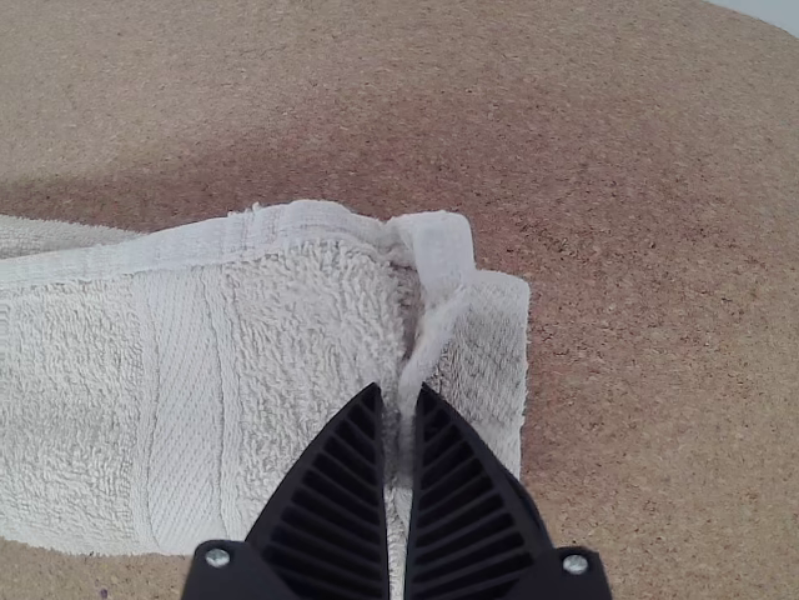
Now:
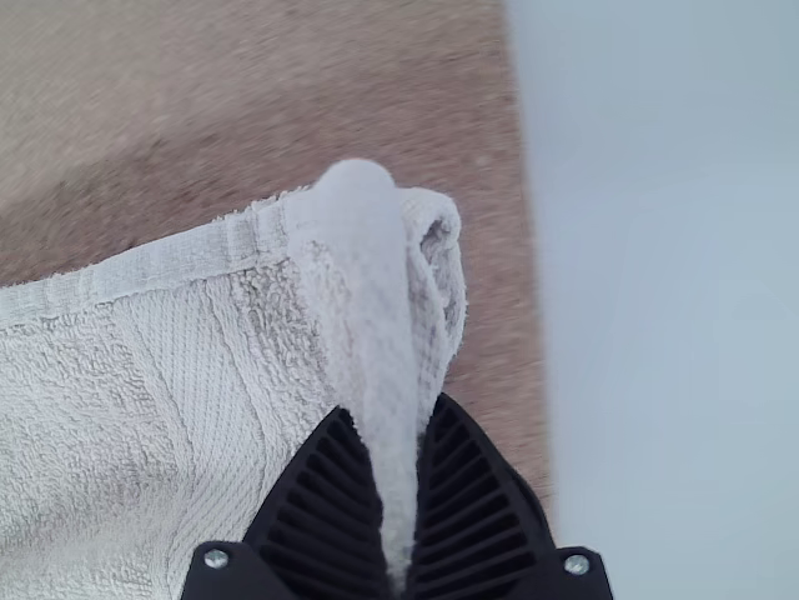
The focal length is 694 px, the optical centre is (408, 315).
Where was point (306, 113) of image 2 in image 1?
[783, 218]
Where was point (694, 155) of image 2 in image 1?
out of view
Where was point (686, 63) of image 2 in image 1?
out of view
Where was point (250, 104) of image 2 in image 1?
[748, 192]
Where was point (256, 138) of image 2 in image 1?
[751, 218]
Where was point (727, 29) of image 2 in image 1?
out of view
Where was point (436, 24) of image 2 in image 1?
out of view
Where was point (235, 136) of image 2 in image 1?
[737, 210]
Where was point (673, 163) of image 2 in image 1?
out of view
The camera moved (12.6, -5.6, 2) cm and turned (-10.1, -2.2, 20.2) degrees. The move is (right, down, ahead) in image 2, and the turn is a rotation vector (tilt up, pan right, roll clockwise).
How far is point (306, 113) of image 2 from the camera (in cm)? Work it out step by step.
Same point in image 1: (783, 218)
Lens distortion: too large to triangulate
Depth ≈ 15.0 cm
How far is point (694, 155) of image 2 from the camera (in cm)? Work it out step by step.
Same point in image 1: out of view, so can't triangulate
Depth ≈ 14.2 cm
